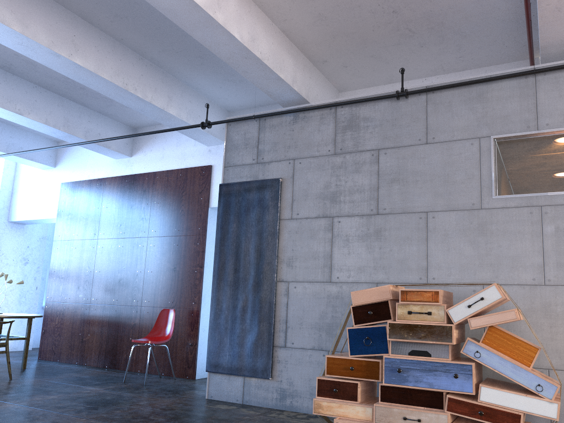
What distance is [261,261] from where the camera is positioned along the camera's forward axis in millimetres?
5478

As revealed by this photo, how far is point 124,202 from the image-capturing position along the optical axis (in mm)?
8133

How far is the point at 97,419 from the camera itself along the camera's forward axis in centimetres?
435

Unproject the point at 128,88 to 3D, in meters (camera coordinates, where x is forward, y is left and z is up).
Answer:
(5.68, 2.03, 1.56)

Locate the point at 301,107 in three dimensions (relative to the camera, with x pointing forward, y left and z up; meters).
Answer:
(5.64, 0.02, 1.32)

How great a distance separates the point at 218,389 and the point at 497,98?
13.9ft

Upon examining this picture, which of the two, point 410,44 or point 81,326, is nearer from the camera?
point 410,44

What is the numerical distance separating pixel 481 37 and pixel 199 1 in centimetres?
300

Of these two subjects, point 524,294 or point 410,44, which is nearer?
point 524,294

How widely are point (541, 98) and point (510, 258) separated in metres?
1.50

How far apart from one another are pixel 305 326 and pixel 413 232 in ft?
4.92

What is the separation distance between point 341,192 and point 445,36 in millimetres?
2000

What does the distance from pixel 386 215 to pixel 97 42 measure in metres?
3.64

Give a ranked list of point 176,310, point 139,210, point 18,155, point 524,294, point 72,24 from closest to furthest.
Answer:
point 524,294 < point 72,24 < point 176,310 < point 139,210 < point 18,155

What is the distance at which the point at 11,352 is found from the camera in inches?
365

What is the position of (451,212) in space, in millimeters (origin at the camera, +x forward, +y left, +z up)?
(4654, -1423, 89)

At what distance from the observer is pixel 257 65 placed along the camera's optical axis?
495 cm

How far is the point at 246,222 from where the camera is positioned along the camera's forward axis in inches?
223

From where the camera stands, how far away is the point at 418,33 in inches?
203

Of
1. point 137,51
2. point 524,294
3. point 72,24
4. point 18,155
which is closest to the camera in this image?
point 524,294

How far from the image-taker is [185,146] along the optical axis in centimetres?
777

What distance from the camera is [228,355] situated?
5462mm

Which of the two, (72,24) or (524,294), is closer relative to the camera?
(524,294)
